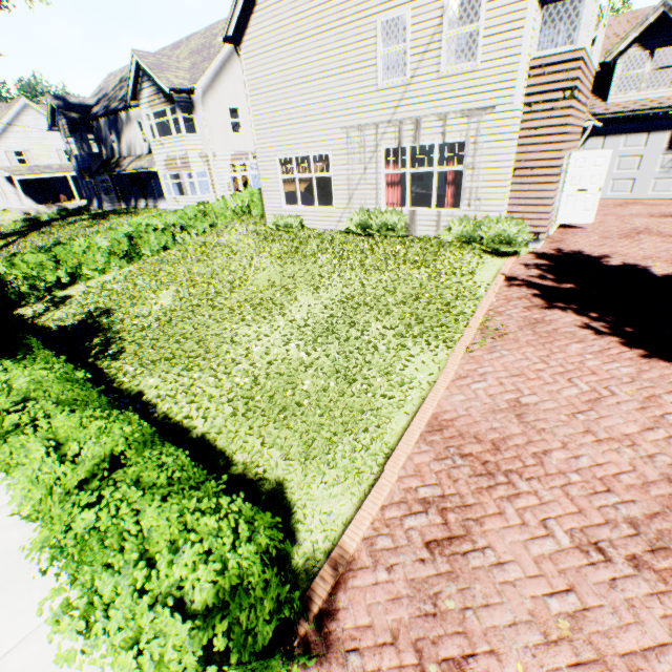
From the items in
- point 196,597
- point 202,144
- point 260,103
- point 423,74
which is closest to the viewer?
point 196,597

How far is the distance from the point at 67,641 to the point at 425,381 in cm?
548

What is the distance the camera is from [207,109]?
20625mm

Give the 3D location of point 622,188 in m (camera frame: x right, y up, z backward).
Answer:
(13.17, 6.79, -15.47)

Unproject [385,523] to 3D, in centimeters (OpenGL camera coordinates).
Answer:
(60, -225, -404)

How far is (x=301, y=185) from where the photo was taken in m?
14.0

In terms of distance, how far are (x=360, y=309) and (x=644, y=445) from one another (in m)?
5.66

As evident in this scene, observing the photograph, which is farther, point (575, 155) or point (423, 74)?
point (575, 155)

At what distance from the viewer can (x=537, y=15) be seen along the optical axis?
26.8 ft

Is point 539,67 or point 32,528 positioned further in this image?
point 539,67

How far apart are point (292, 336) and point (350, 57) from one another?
30.9 ft

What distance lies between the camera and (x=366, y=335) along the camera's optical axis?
24.1 feet

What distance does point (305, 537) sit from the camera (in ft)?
13.4

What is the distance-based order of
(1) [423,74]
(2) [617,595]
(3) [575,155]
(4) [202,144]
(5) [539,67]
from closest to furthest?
1. (2) [617,595]
2. (5) [539,67]
3. (1) [423,74]
4. (3) [575,155]
5. (4) [202,144]

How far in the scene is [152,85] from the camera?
2017 cm

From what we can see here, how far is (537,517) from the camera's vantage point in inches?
152

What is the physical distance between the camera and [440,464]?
457 centimetres

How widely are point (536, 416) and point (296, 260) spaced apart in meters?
8.52

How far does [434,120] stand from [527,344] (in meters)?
7.52

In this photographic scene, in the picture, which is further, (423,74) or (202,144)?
(202,144)

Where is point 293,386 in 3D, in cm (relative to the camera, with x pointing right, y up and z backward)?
(-79, -95, -624)

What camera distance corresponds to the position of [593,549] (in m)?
3.51

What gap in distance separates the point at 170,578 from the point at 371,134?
12.5m
